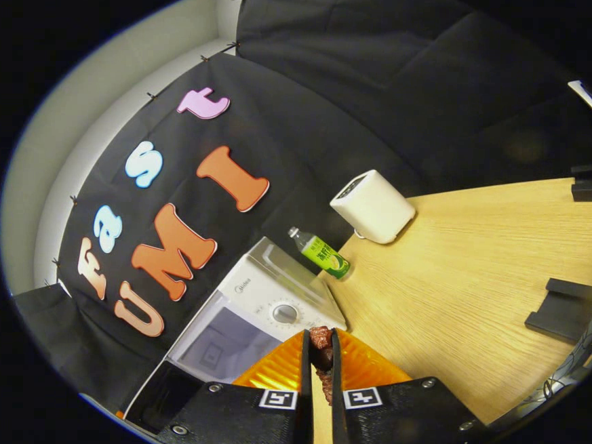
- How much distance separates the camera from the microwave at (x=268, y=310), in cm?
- Roughly 31.8 cm.
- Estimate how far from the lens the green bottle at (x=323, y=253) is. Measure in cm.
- Roughly 52.7 cm.
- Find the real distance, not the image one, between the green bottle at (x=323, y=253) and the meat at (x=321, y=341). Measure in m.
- Roughly 0.421 m.
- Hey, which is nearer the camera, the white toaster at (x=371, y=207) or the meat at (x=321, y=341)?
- The meat.
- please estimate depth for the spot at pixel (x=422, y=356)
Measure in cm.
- Roughly 17.2 cm.
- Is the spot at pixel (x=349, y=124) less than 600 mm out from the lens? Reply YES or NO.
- NO.
